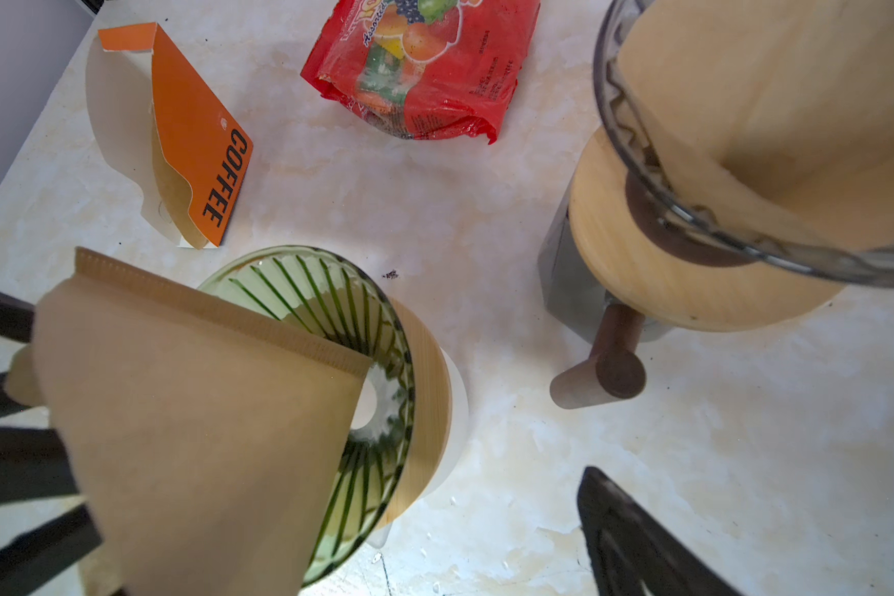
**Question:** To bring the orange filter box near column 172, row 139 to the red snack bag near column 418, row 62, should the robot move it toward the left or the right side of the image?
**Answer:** right

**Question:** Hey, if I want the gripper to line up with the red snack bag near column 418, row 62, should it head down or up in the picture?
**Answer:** up

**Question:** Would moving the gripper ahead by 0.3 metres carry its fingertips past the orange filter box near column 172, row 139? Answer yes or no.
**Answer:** Yes

